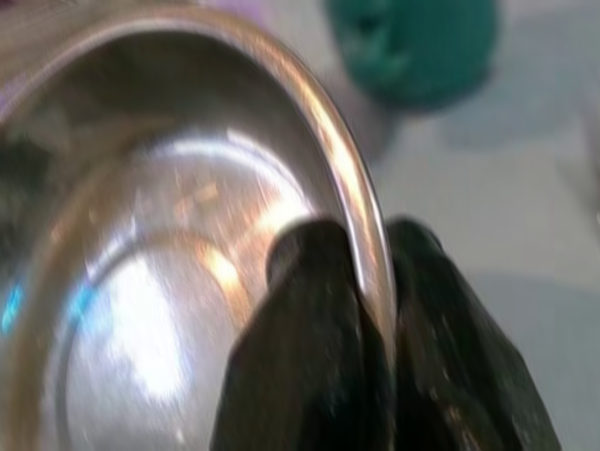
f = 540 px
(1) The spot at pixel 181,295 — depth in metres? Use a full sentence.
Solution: Along the camera's viewing axis, the spot at pixel 181,295 is 0.140 meters out.
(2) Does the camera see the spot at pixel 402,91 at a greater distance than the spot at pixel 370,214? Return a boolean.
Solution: True
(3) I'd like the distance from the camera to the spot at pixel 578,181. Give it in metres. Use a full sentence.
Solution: Looking through the camera, the spot at pixel 578,181 is about 0.173 meters away.
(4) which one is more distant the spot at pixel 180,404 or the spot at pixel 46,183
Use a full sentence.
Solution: Of the two, the spot at pixel 180,404 and the spot at pixel 46,183, the farther is the spot at pixel 46,183.
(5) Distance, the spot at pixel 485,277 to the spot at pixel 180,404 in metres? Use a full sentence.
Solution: Measured in 3D, the distance from the spot at pixel 485,277 to the spot at pixel 180,404 is 0.091 meters.
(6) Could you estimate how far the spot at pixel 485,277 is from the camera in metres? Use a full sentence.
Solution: The estimated depth of the spot at pixel 485,277 from the camera is 0.156 meters.
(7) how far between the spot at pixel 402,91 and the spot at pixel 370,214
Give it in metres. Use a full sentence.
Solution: Measured in 3D, the distance from the spot at pixel 402,91 to the spot at pixel 370,214 is 0.156 meters.
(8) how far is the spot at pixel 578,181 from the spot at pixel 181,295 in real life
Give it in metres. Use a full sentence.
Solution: In the real scene, the spot at pixel 181,295 and the spot at pixel 578,181 are separated by 0.129 meters, point to point.
